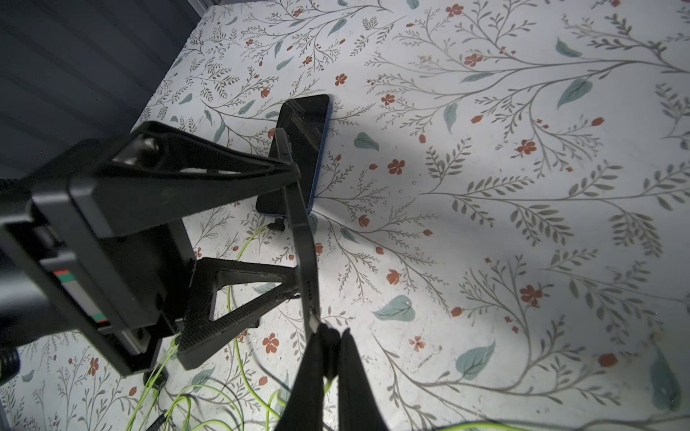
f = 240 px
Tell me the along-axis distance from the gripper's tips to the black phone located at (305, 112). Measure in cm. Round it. About 25 centimeters along the axis.
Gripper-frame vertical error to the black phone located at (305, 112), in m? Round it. Move 0.06 meters up.
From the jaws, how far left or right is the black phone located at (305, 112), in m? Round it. 0.04 meters to the left or so.
